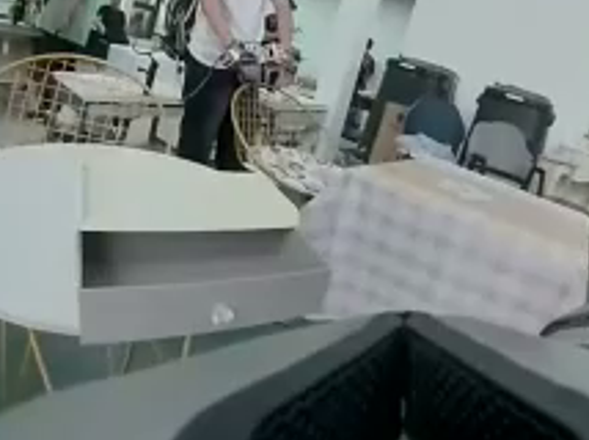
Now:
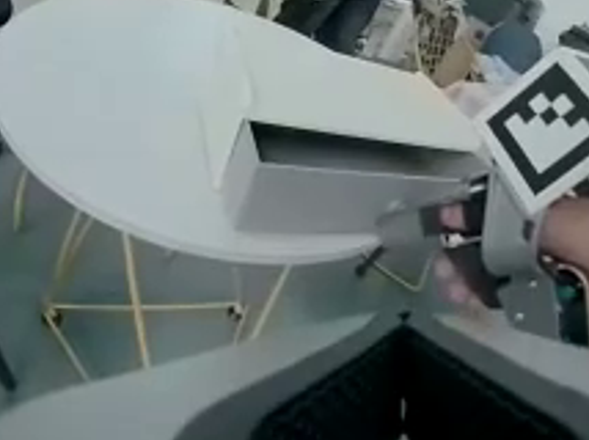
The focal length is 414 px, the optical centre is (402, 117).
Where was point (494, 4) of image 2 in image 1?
[407, 85]
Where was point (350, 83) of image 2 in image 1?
[183, 190]
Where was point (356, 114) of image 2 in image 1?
[176, 213]
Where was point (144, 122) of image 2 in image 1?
[28, 246]
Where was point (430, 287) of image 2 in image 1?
hidden
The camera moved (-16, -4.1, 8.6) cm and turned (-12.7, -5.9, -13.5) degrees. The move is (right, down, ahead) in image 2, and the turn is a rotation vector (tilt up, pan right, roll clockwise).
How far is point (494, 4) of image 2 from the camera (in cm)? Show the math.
Match in image 1: (407, 85)
Lens distortion: small
Without the rotation = (407, 85) rotated by (12.7, 5.9, 13.5) degrees = (470, -3)
Shift in x = 470 − 494 = -24 px
Pixels from centre = 470 − 402 = 68 px
Depth = (focal length × move right − pixels from centre × move ahead) / shift = (414 × (-16) − 68 × 8.6) / (-24) = (-6624 − 584.8) / (-24) = -7208.8 / (-24) = 300.4 cm
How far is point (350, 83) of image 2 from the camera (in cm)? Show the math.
Match in image 1: (183, 190)
Lens distortion: too large to triangulate
Estimated depth ≈ 39.1 cm
